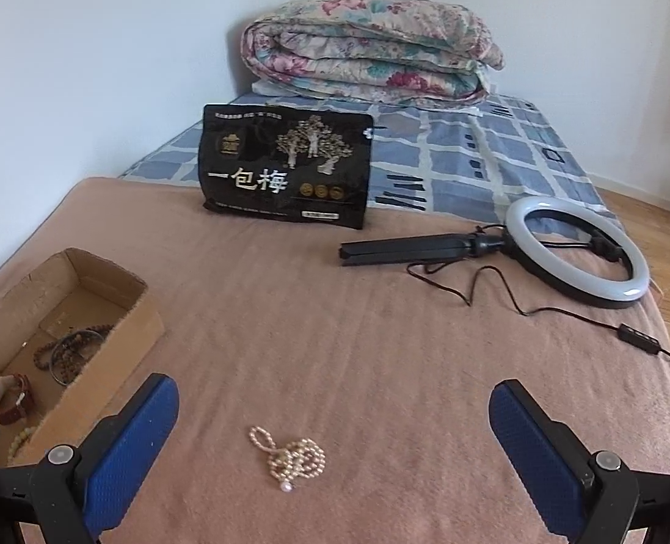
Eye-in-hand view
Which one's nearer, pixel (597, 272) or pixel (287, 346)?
That would be pixel (287, 346).

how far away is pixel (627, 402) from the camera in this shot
It's roughly 28.9 cm from the lens.

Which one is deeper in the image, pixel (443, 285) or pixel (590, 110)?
Pixel (590, 110) is deeper.

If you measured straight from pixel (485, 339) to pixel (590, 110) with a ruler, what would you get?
Close to 144.7 cm.

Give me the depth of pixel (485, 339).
36.3 cm, roughly.

